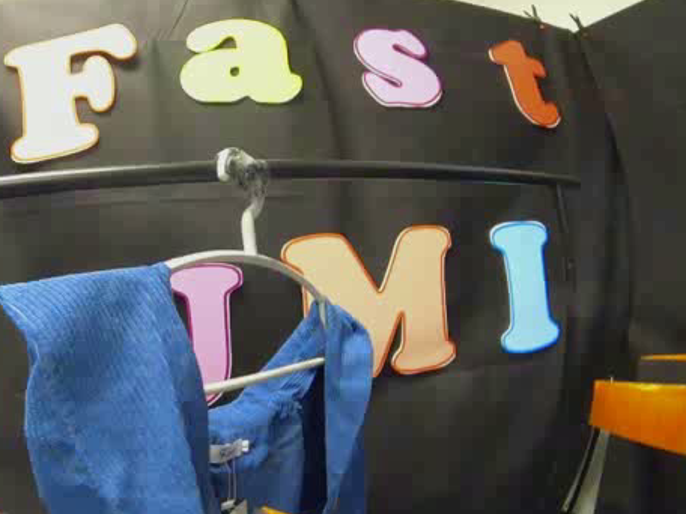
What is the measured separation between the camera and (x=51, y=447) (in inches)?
4.91

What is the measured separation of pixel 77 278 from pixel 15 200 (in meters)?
0.678

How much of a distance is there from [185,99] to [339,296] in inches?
18.85

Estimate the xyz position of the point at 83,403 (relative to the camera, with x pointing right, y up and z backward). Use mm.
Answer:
(-85, -57, -138)

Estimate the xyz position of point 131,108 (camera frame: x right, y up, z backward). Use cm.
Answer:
(-35.4, 31.4, -77.3)

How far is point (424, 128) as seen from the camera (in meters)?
0.964

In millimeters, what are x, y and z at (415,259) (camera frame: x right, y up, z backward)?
(135, -2, -875)

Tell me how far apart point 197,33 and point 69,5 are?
299mm

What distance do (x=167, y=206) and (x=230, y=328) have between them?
9.99 inches

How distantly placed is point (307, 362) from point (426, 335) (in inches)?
21.09

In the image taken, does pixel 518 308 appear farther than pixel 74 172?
Yes

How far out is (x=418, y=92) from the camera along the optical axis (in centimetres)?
99.0

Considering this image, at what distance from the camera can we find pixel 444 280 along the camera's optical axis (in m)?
0.897

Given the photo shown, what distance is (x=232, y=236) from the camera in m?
0.786

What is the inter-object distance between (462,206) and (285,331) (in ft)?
1.484

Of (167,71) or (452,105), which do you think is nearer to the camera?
(167,71)

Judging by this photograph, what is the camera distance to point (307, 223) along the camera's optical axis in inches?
32.27

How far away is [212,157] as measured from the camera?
0.799 metres

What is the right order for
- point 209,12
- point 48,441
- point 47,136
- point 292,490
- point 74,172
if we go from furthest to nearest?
1. point 209,12
2. point 47,136
3. point 292,490
4. point 74,172
5. point 48,441

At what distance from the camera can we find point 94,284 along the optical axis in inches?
6.31

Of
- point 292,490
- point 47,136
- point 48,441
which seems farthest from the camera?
point 47,136

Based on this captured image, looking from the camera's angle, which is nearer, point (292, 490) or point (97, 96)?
point (292, 490)

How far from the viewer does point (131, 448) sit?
14.3cm
